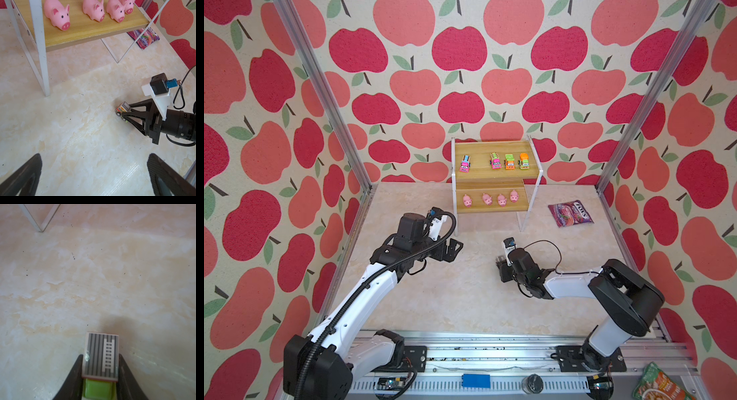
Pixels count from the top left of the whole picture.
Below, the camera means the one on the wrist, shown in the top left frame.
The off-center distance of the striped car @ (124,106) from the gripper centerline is 3.5 in to the right.
